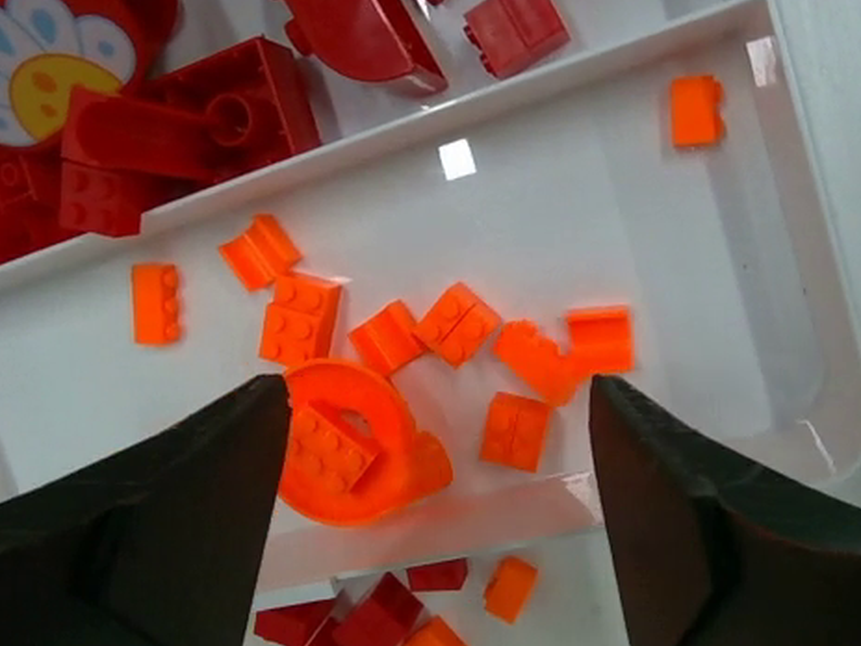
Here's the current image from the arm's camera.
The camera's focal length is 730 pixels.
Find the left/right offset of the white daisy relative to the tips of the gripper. left 0.10 meters
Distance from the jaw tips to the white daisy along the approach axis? 0.08 meters
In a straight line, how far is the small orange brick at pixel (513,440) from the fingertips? 0.05 meters
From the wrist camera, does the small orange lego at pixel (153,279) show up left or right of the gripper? left
